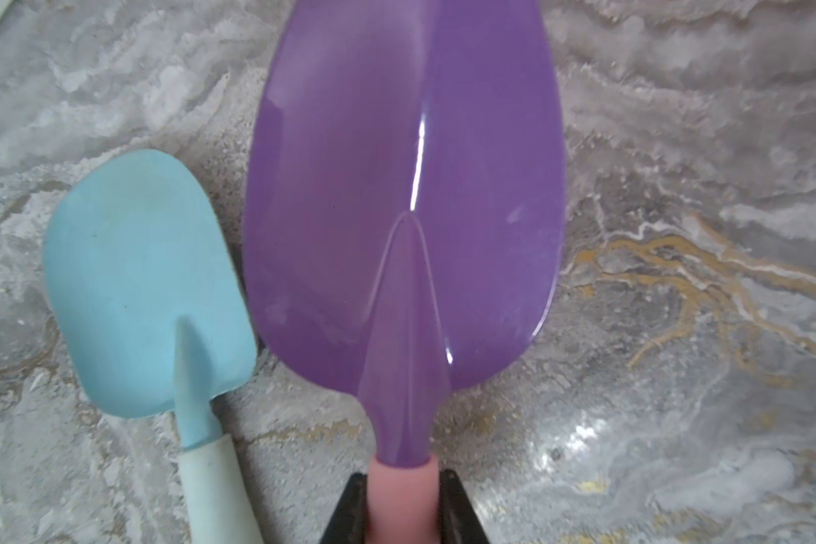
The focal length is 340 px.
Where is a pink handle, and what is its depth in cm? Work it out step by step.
Location: (402, 542)
Edge pixels: (367, 531), (439, 531)
Span in pixels = 439 − 367 = 72 px
Real span ≈ 1.6 cm
Distance from the camera = focal length × real span ÷ span in pixels = 340 × 1.6 ÷ 72 = 7.6 cm
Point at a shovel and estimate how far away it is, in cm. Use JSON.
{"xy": [139, 276], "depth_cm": 12.9}
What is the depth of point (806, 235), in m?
0.100
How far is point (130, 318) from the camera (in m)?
0.130
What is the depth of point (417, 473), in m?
0.078
